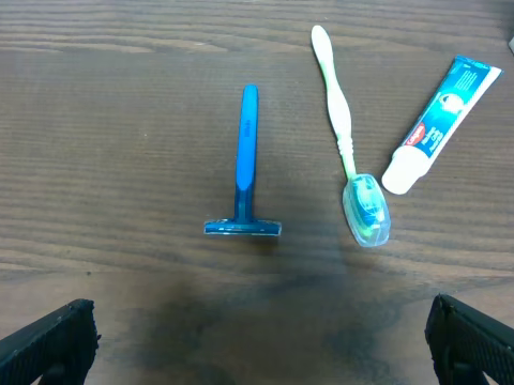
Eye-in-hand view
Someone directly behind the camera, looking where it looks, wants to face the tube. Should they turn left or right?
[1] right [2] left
[1]
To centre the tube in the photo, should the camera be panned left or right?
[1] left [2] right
[2]
